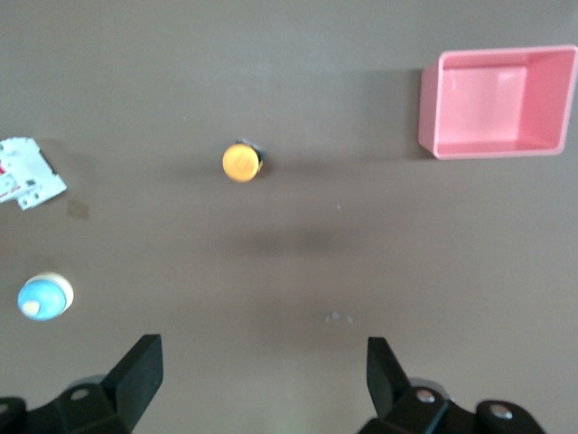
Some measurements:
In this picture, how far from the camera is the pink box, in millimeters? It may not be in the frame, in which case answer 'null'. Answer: Roughly 436mm.
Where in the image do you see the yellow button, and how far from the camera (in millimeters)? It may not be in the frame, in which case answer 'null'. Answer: <241, 162>, 378mm
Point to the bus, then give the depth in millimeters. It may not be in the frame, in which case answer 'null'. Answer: null
